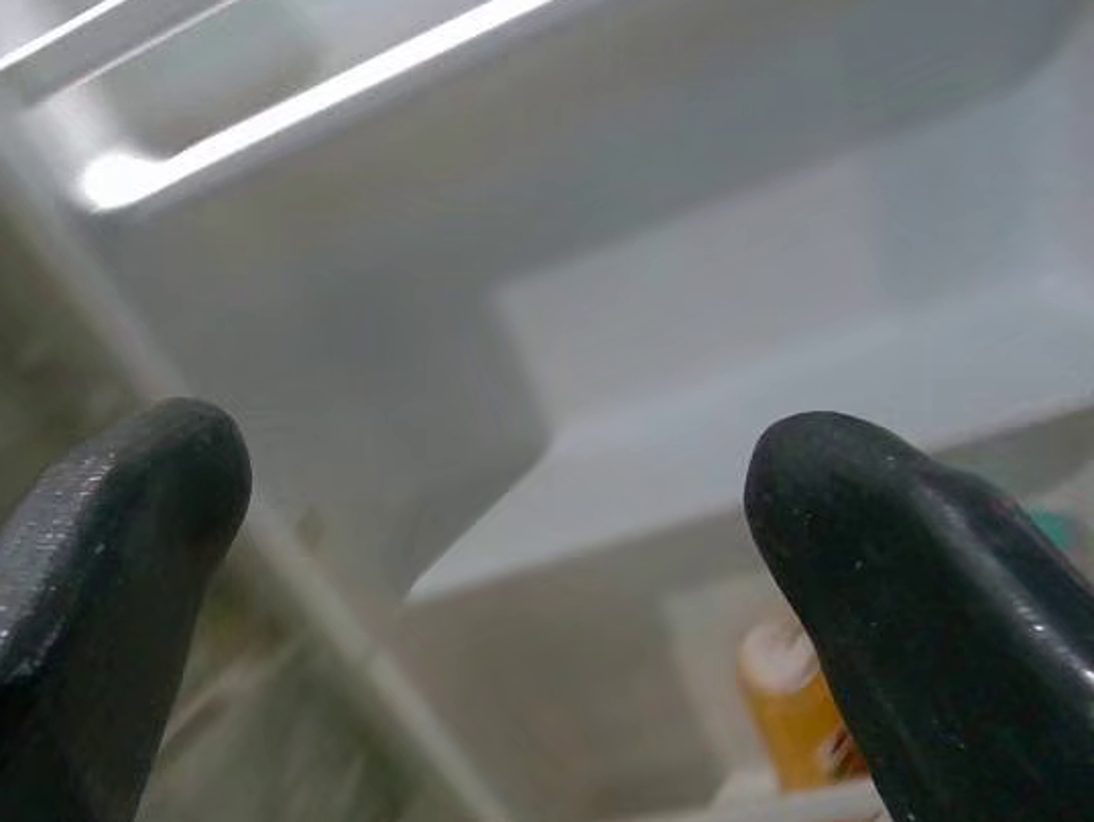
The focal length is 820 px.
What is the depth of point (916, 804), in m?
0.072
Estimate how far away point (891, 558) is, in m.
0.074
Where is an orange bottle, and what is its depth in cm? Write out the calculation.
Location: (794, 696)
Opposite edges: (761, 623), (827, 785)
Apparent size = sqrt((827 - 761)^2 + (785 - 623)^2) = 175 px
True size ≈ 9.8 cm
Distance = focal length * true size / apparent size = 820 * 9.8 / 175 = 45.9 cm
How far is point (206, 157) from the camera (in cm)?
26.1
